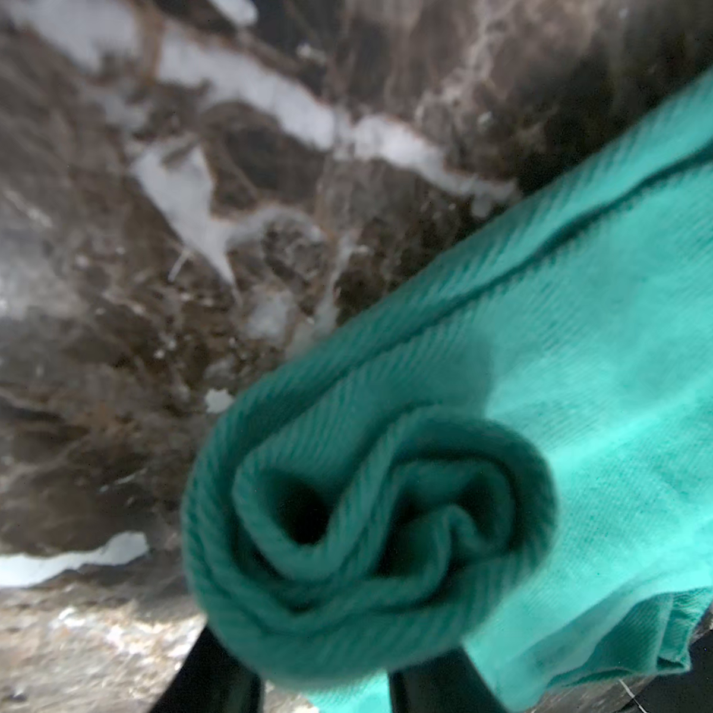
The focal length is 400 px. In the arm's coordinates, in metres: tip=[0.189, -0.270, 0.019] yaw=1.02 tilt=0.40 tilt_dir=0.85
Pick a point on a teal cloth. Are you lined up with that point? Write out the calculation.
Teal cloth: at (608, 479)
Where the gripper would land: (316, 549)
Error right in the image: about 0.078 m
Error up in the image: about 0.009 m
Image right, in the arm's axes = (cos(yaw), sin(yaw)) = (cos(1.02), sin(1.02)) = (0.523, 0.852)
Image up, in the arm's axes = (-sin(yaw), cos(yaw)) = (-0.852, 0.523)
Move = error right * image right + error up * image up = 0.078 * (0.523, 0.852) + 0.009 * (-0.852, 0.523) = (0.033, 0.071) m
Goal = tip + move = (0.189, -0.270) + (0.033, 0.071) = (0.222, -0.199) m
Distance to move = sqrt(0.033^2 + 0.071^2) = 0.078 m
Lined up (within 0.02 m)? 0.078 >= 0.02, so no
